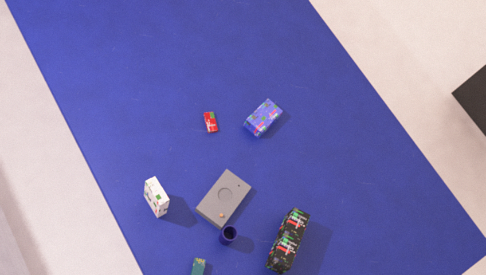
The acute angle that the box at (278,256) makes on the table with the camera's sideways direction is 66 degrees.
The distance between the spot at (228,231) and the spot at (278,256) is 131 millimetres.
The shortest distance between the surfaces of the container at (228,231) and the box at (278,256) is 91 millimetres.
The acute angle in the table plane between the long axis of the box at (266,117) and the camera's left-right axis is 50 degrees.
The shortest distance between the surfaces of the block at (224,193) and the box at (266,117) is 132 millimetres.
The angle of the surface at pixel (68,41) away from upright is 90 degrees.
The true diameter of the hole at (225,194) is 36 millimetres.
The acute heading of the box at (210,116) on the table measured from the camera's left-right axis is 76 degrees.
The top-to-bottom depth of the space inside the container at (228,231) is 48 millimetres.
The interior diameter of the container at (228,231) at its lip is 30 millimetres.
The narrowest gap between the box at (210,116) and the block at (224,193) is 110 millimetres.
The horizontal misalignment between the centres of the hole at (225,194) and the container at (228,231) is 99 millimetres.
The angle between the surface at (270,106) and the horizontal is 0 degrees.
